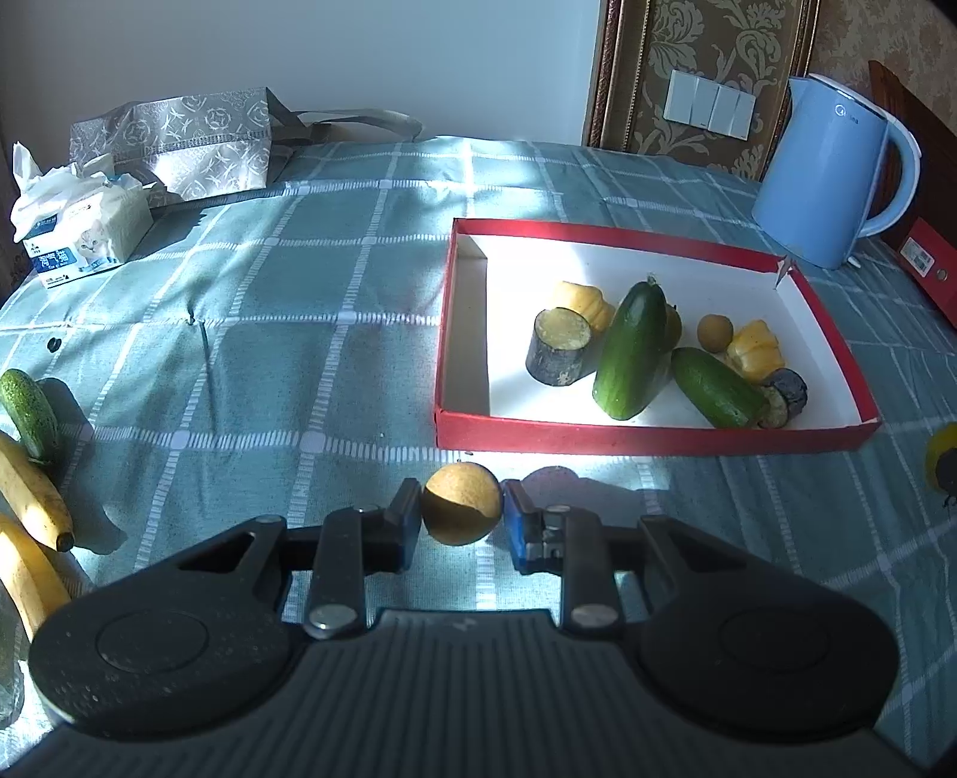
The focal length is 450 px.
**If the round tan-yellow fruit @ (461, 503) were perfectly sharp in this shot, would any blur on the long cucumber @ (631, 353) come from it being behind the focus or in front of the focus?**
behind the focus

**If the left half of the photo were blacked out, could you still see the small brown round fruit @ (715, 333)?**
yes

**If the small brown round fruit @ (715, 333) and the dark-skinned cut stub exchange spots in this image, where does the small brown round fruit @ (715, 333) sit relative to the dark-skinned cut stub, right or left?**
left

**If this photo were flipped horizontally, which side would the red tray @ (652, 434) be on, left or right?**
left

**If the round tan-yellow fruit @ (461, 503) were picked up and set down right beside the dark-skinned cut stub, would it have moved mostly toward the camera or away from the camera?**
away from the camera

